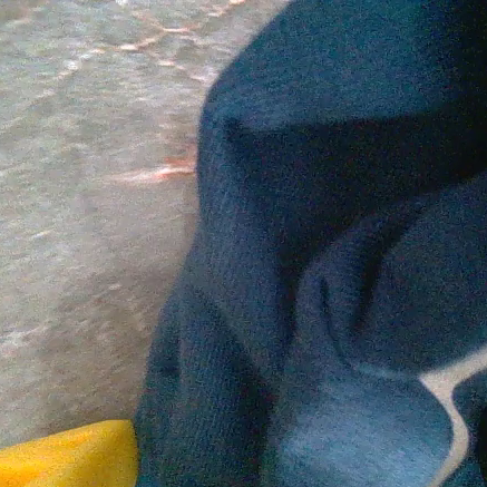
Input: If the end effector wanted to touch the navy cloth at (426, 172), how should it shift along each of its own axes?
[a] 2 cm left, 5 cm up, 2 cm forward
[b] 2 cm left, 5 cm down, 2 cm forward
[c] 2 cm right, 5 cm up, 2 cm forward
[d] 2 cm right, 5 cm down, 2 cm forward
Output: c
